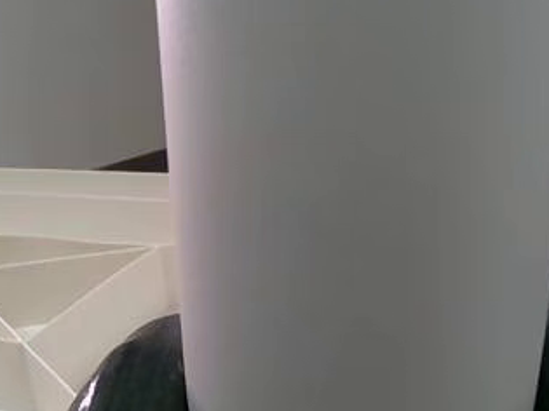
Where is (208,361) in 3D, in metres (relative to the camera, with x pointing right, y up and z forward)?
(-0.006, -0.014, 0.062)

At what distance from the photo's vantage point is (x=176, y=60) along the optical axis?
0.206 ft

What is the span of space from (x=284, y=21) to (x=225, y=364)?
0.095 ft

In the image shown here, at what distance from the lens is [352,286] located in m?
0.055

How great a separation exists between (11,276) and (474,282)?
338mm

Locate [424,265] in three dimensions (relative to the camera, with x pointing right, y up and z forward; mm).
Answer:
(12, -5, 55)

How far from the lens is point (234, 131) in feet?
0.192

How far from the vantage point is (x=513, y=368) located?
0.060 metres

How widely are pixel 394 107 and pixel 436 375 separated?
0.072 ft

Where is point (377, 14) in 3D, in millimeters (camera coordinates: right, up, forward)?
(8, 14, 54)

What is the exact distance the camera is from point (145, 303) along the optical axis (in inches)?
14.51

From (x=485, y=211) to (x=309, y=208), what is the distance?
0.047ft

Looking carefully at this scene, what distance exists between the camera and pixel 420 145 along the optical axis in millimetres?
55

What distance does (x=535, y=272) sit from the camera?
60 millimetres

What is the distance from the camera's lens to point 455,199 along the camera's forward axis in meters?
0.055

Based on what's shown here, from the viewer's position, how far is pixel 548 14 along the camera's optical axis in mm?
57

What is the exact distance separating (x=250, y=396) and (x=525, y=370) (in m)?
0.025
